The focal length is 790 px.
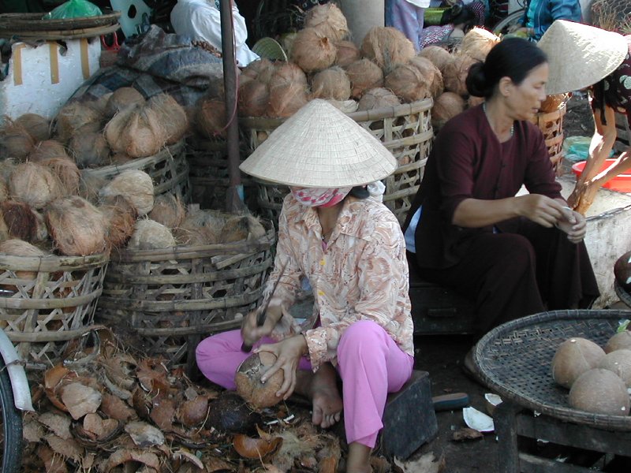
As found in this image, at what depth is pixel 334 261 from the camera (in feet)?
8.96

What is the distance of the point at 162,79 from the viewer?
15.1 ft

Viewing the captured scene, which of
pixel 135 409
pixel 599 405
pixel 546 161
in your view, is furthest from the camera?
pixel 546 161

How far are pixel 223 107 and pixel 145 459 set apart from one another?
2.01 meters

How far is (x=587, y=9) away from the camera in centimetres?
895

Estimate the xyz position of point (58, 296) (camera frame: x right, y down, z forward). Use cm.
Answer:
(-96, 23, 297)

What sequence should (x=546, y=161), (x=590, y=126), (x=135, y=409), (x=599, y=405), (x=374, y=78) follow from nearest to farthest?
(x=599, y=405)
(x=135, y=409)
(x=546, y=161)
(x=374, y=78)
(x=590, y=126)

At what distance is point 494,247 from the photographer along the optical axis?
329 cm

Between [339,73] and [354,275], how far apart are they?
1641 millimetres

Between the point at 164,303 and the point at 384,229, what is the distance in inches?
41.2

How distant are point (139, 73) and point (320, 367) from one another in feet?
8.72

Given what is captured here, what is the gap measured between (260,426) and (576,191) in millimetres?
2157

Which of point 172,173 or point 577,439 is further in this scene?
point 172,173

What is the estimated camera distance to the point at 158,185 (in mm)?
3771

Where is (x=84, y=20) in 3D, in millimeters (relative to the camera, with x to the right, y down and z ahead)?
(-1359, -1267, 4664)

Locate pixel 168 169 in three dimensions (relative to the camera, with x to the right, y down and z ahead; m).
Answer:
(-0.71, -0.33, 3.85)

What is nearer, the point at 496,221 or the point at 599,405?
the point at 599,405

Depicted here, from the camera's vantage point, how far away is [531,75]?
123 inches

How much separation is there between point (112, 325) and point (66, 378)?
0.52 metres

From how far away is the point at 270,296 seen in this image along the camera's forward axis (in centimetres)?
285

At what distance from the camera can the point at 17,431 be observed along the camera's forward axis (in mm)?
2338

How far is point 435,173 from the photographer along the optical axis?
3.43 m
